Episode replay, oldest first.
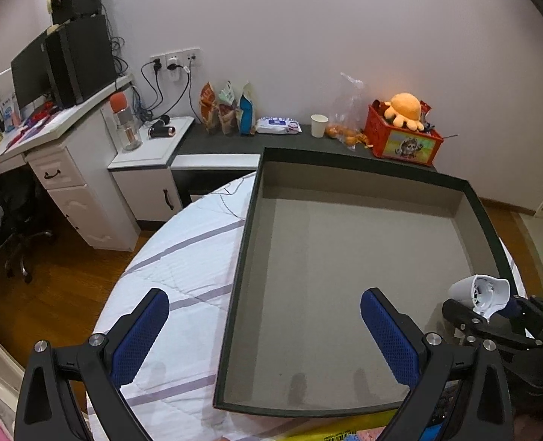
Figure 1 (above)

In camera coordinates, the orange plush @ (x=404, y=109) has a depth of 0.77 m.
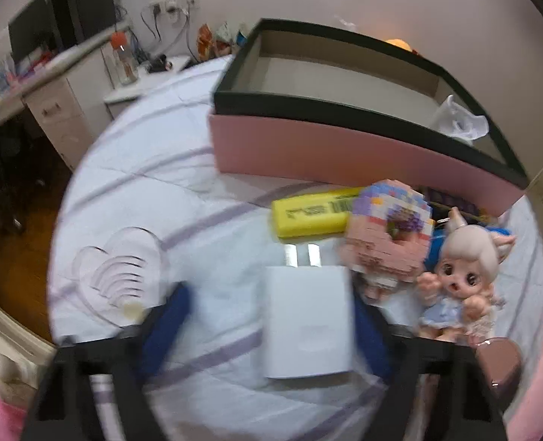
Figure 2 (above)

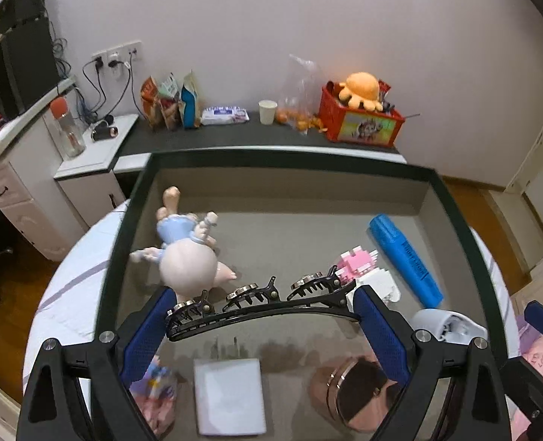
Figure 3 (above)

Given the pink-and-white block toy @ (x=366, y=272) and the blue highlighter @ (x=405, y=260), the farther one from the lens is the blue highlighter.
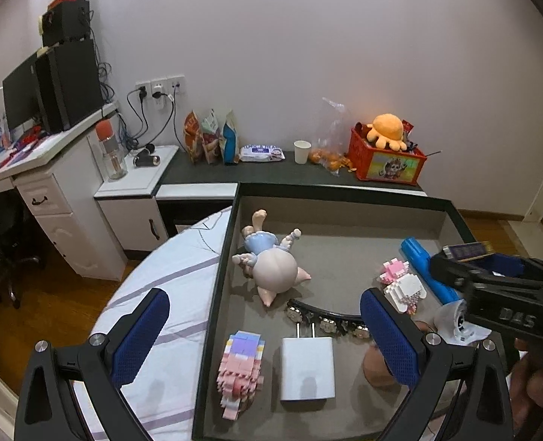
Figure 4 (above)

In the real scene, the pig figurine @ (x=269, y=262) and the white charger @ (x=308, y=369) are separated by 0.09 m, point to point.
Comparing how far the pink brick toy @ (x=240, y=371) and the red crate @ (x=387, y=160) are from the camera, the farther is the red crate.
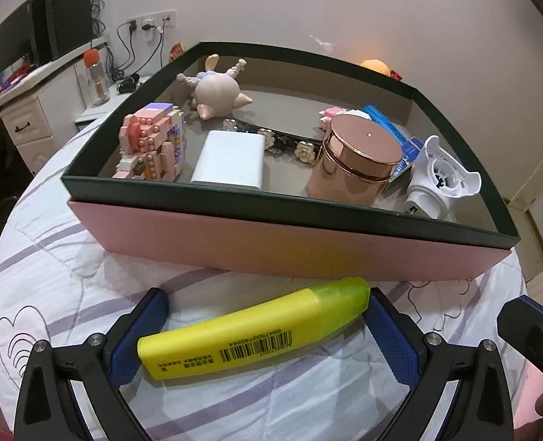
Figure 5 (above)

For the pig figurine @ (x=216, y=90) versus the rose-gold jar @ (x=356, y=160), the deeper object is the pig figurine.
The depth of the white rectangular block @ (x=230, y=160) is 0.13 m.
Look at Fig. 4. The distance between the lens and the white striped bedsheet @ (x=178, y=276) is 0.22 m.
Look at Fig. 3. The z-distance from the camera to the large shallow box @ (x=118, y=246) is 0.12 m.
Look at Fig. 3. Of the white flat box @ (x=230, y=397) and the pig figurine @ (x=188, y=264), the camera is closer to the white flat box.
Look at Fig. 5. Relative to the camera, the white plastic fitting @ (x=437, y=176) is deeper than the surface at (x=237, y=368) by 0.06 m.
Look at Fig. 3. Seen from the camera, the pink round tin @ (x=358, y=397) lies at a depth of 0.08 m.
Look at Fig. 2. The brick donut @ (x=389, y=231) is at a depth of 0.11 m.
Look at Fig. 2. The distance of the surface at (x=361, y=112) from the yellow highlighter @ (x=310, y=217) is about 0.06 m.
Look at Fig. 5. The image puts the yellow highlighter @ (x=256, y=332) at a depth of 0.08 m.
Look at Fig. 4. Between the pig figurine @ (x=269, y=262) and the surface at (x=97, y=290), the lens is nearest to the pig figurine @ (x=269, y=262).
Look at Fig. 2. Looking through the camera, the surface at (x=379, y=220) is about 0.10 m away.
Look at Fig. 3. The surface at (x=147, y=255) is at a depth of 0.14 m.
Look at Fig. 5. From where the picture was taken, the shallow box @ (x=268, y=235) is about 0.09 m away.
